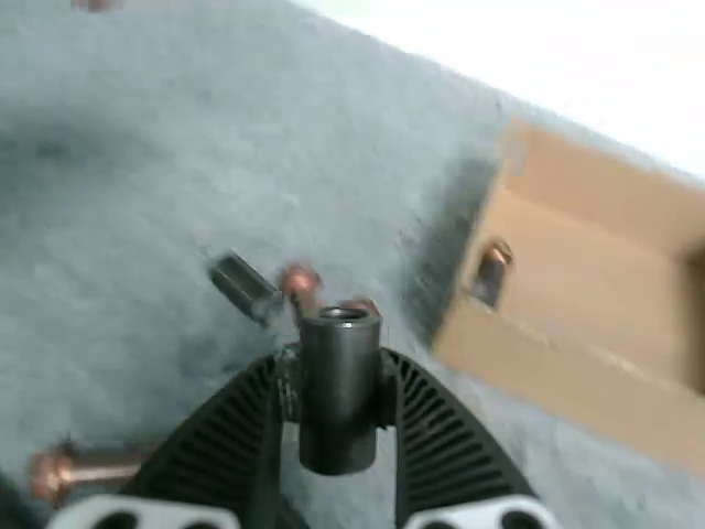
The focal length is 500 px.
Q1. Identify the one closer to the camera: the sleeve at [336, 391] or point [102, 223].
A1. the sleeve at [336, 391]

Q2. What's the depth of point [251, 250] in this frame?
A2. 25.4 cm

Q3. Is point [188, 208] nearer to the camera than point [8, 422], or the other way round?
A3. point [8, 422]

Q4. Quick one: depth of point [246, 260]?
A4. 24.9 cm

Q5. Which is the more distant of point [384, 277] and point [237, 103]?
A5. point [237, 103]

